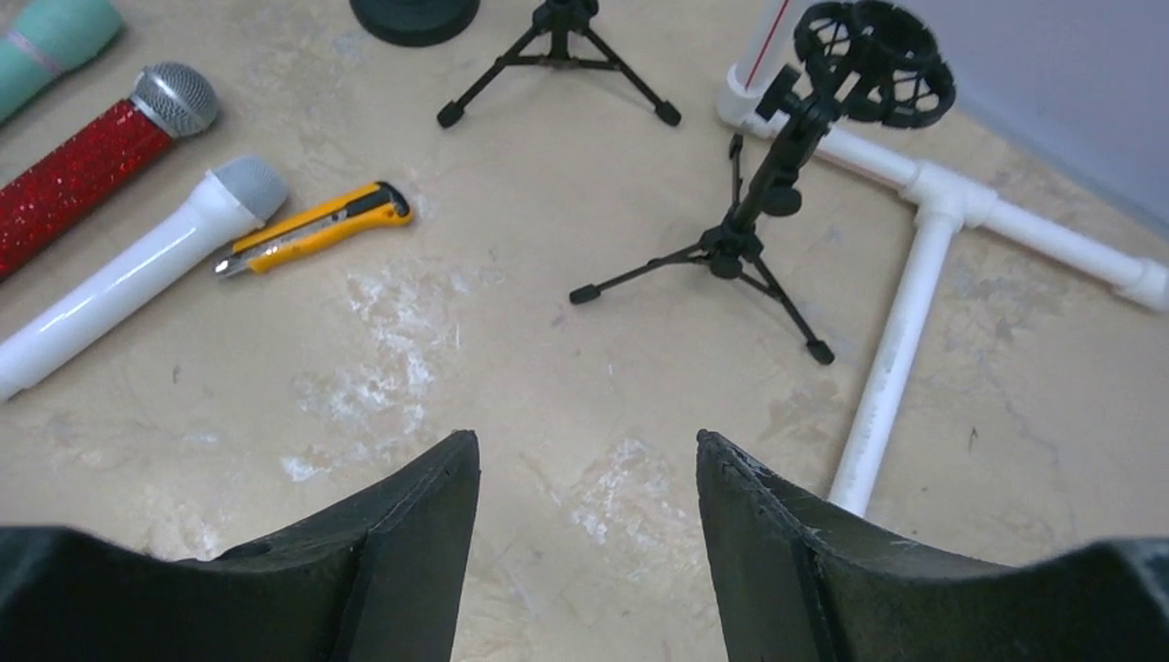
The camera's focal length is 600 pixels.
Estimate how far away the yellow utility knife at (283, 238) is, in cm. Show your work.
Physical span ≈ 14.2 cm
Edge pixels: (216, 262), (404, 198)
Span in the image = √((404 − 216)² + (262 − 198)²) = 199 px
Distance = focal length × physical span ÷ span in the image = 600 × 14.2 ÷ 199 = 42.8 cm
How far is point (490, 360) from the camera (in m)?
0.44
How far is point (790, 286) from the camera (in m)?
0.47
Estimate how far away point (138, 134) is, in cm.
42.3
